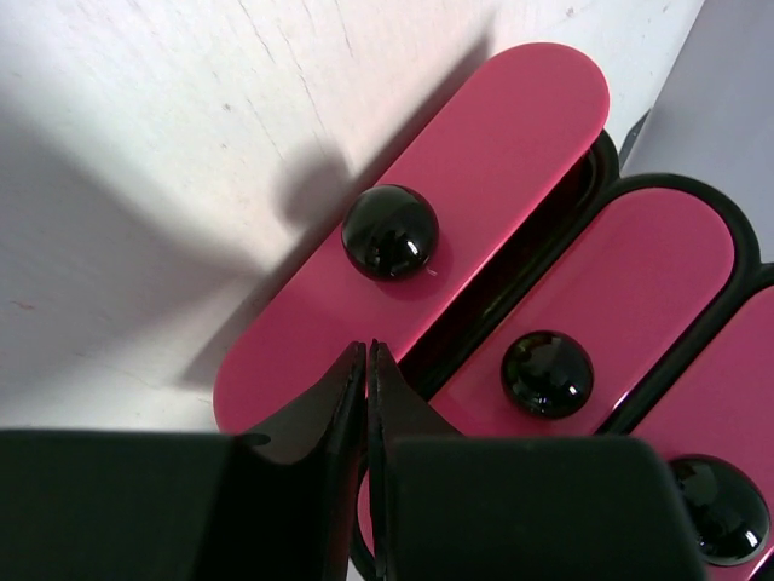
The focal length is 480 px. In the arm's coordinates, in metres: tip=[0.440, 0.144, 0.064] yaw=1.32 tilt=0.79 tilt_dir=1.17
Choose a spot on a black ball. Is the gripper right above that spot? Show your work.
Black ball: at (727, 507)
Going straight down, the gripper lands at: (296, 284)
Offset right in the picture ≈ 0.042 m
Offset up in the picture ≈ -0.012 m
Picture right, in the arm's axes = (cos(yaw), sin(yaw)) = (cos(1.32), sin(1.32)) = (0.248, 0.969)
Picture up, in the arm's axes = (-sin(yaw), cos(yaw)) = (-0.969, 0.248)
Move = offset right * picture right + offset up * picture up = 0.042 * (0.248, 0.969) + (-0.012) * (-0.969, 0.248) = (0.022, 0.038) m
New position = tip + move = (0.440, 0.144) + (0.022, 0.038) = (0.462, 0.182) m
Distance to move = sqrt(0.022^2 + 0.038^2) = 0.044 m
Lined up (within 0.02 m)? 0.044 >= 0.02, so no
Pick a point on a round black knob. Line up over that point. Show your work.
Round black knob: at (391, 223)
Going straight down, the gripper lands at: (296, 284)
Offset right in the picture ≈ 0.026 m
Offset up in the picture ≈ 0.026 m
Picture right, in the arm's axes = (cos(yaw), sin(yaw)) = (cos(1.32), sin(1.32)) = (0.248, 0.969)
Picture up, in the arm's axes = (-sin(yaw), cos(yaw)) = (-0.969, 0.248)
Move = offset right * picture right + offset up * picture up = 0.026 * (0.248, 0.969) + 0.026 * (-0.969, 0.248) = (-0.019, 0.032) m
New position = tip + move = (0.440, 0.144) + (-0.019, 0.032) = (0.421, 0.176) m
Distance to move = sqrt((-0.019)^2 + 0.032^2) = 0.037 m
Lined up to begin with (within 0.02 m)? 0.037 >= 0.02, so no
